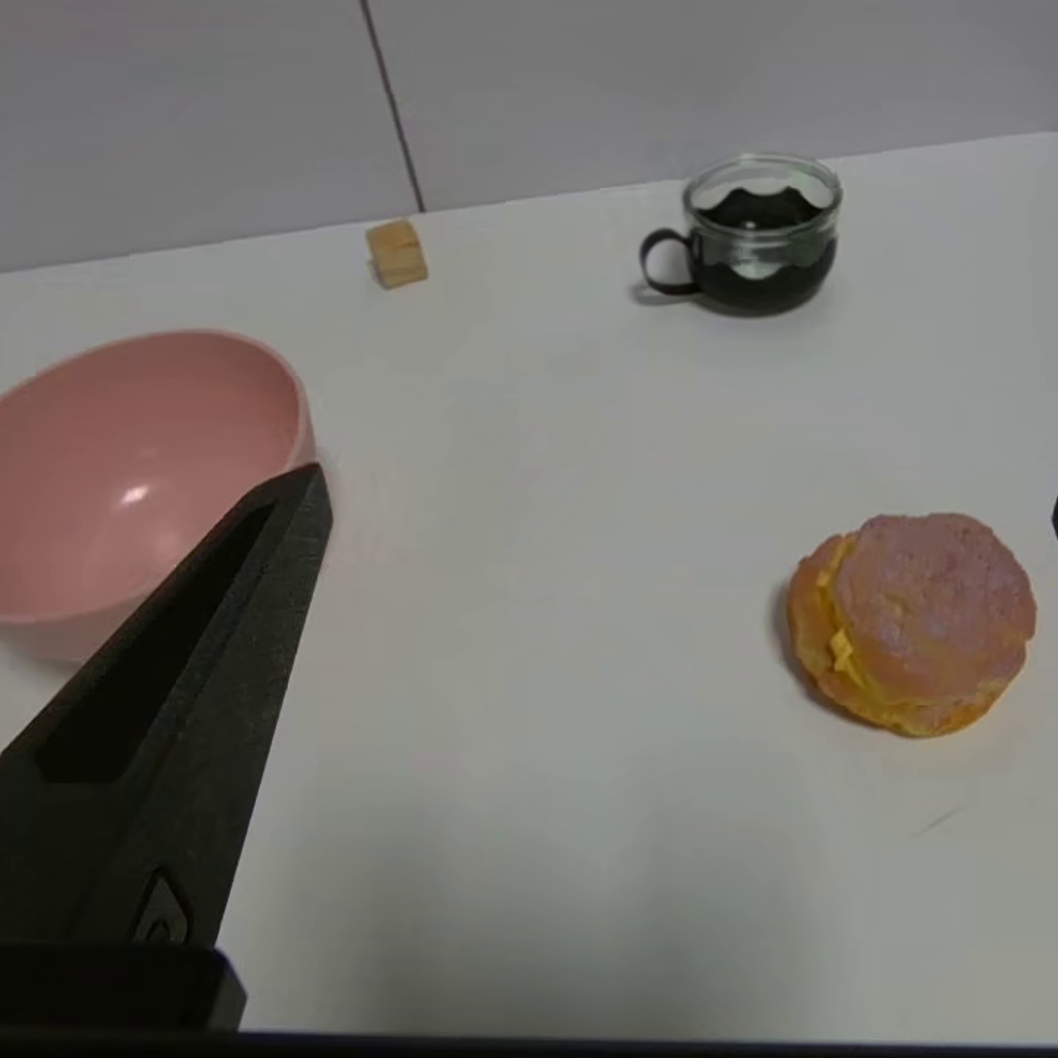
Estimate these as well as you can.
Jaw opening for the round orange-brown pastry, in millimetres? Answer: 78
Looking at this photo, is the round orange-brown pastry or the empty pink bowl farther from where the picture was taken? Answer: empty pink bowl
